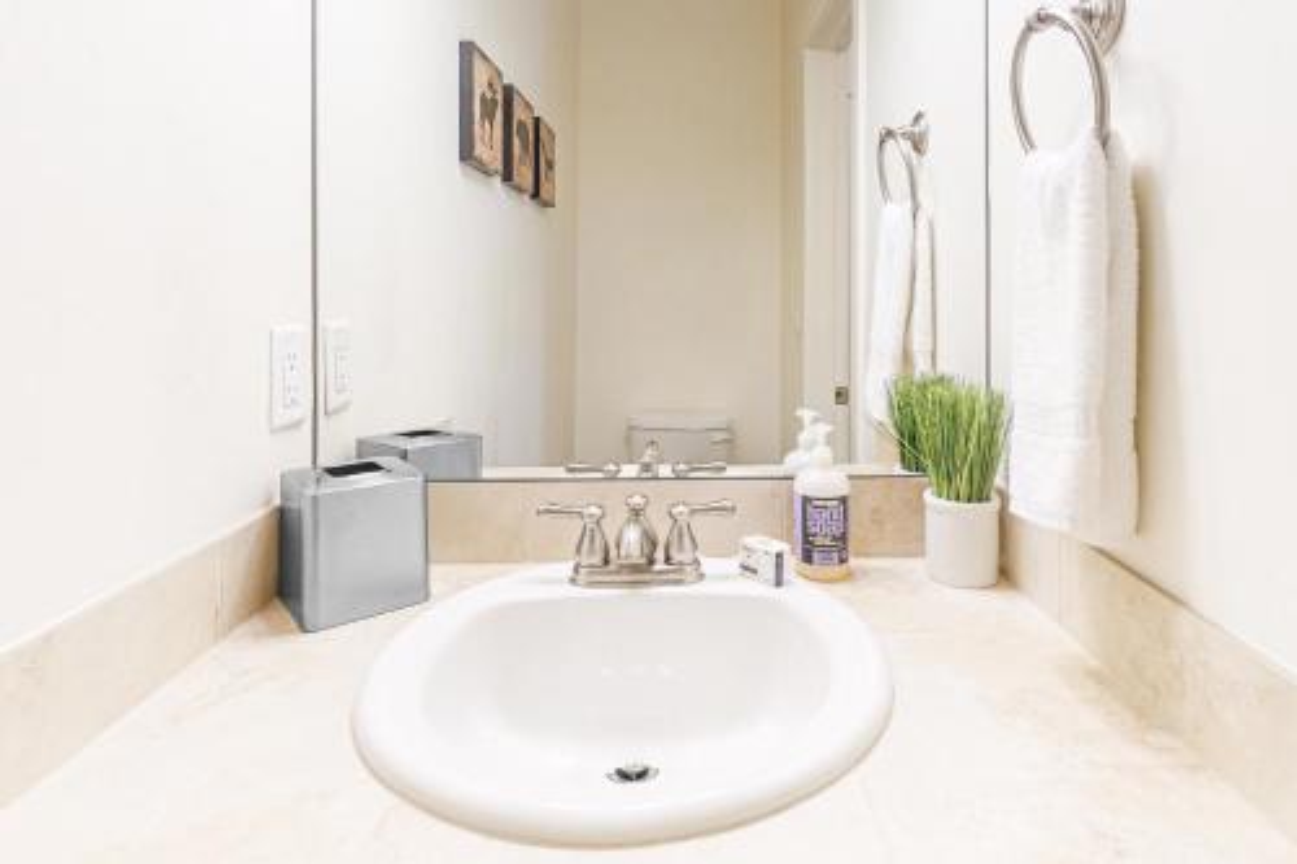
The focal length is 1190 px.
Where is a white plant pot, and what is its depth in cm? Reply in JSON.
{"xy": [961, 543], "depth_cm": 126.7}
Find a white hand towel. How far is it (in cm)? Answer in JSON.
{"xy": [1077, 343], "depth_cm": 99.5}
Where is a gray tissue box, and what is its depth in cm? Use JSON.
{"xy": [351, 540], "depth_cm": 116.2}
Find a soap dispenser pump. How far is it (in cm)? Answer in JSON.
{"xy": [823, 515], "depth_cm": 127.5}
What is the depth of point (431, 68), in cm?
143.0
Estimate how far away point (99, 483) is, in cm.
93.9
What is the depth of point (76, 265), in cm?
91.0
